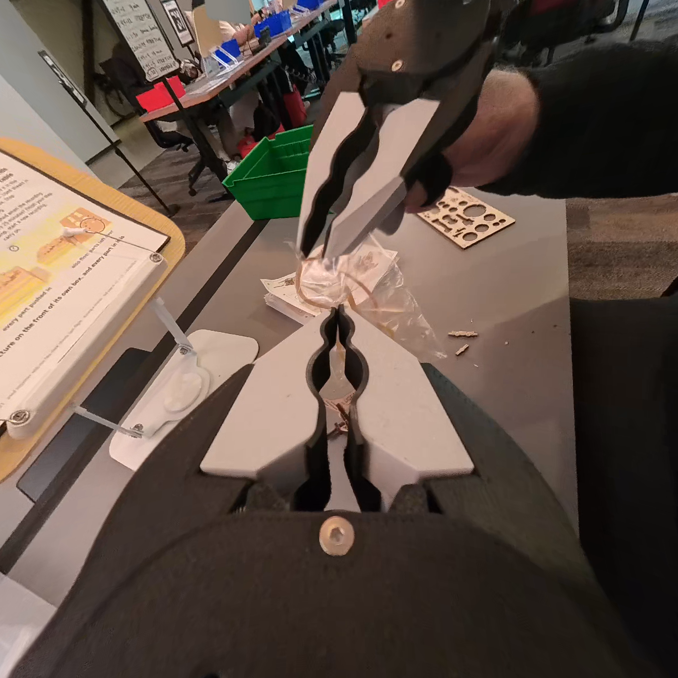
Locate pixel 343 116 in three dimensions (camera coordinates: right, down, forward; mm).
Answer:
(3, -133, 170)

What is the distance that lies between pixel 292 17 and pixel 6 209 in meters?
3.828

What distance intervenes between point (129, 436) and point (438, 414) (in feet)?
1.604

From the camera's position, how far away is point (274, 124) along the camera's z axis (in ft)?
8.164

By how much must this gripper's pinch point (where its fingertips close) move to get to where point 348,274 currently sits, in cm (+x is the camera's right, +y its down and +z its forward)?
(0.5, -1.9, -0.2)

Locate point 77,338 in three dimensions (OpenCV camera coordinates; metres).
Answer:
(-0.252, 0.000, 0.275)

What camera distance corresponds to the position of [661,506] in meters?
0.216

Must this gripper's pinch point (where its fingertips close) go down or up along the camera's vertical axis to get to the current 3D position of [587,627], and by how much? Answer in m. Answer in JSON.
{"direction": "down", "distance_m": 0.057}

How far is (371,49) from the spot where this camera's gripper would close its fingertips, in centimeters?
15.3

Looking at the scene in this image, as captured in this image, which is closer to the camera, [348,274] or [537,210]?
[348,274]

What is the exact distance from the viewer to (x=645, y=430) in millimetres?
244

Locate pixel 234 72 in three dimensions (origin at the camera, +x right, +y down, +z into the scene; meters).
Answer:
(-0.736, -1.880, 2.007)

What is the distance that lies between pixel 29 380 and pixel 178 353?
23.8 centimetres

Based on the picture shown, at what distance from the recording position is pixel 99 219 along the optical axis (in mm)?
331

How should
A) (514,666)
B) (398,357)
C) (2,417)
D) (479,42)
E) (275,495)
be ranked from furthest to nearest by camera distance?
(2,417), (479,42), (398,357), (275,495), (514,666)

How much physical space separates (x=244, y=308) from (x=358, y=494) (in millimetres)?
364

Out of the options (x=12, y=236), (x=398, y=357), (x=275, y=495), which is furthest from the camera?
(x=12, y=236)

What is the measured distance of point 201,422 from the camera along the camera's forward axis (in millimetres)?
75

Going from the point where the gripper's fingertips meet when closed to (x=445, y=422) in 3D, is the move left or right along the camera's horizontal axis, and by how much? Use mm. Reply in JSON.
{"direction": "right", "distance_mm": 28}

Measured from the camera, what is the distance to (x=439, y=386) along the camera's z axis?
8.6 centimetres

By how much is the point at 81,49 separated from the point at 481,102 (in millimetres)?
8185

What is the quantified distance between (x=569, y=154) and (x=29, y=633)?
0.664 metres

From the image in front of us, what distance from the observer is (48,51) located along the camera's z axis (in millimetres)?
4584

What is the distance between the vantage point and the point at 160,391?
44.7cm

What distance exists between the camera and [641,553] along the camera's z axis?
0.676ft

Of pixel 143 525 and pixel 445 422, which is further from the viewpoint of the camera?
pixel 445 422

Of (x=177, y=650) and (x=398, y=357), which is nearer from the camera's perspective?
(x=177, y=650)
